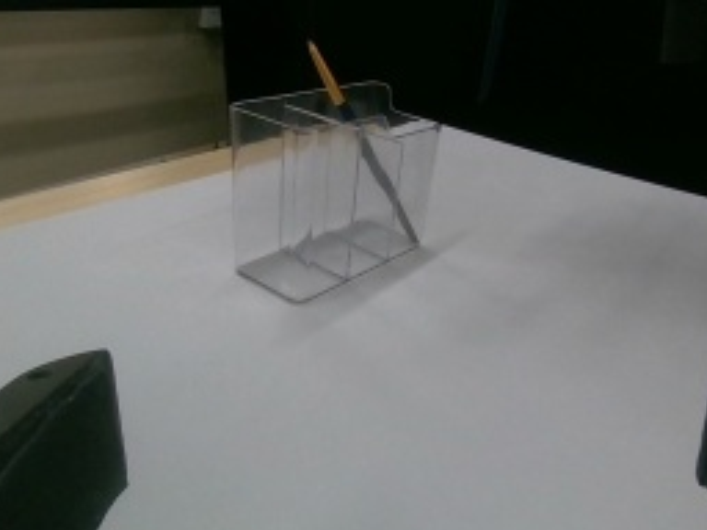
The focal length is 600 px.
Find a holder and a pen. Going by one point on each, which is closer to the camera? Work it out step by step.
Holder: pixel (332, 172), depth: about 31.6 cm
Pen: pixel (341, 103), depth: about 37.1 cm
Compare the depths: 31.6 < 37.1
Closer: holder
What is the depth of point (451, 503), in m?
0.234
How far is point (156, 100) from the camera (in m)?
1.724
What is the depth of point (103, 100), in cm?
159.5
